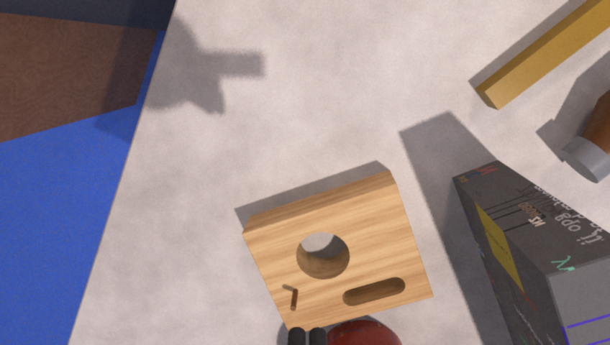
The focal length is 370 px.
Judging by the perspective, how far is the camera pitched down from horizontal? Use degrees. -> 71
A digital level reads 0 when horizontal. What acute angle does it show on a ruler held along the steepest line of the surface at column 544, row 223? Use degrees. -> 90
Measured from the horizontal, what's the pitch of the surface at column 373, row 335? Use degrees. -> 85
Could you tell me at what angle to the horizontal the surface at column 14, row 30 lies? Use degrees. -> 90
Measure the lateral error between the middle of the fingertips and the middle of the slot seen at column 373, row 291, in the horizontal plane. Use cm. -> 9
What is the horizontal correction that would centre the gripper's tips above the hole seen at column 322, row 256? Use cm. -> 6
